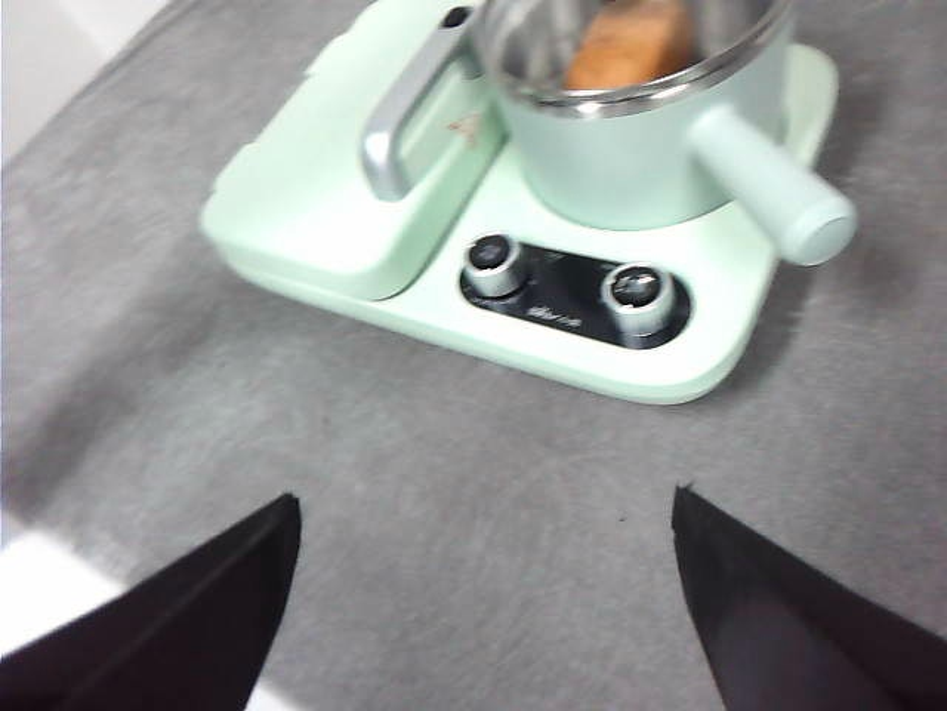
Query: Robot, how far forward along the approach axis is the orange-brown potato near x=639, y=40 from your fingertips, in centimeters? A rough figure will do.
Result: 26 centimeters
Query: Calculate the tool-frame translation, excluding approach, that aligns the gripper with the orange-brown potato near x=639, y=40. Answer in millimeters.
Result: Right 75 millimeters / up 96 millimeters
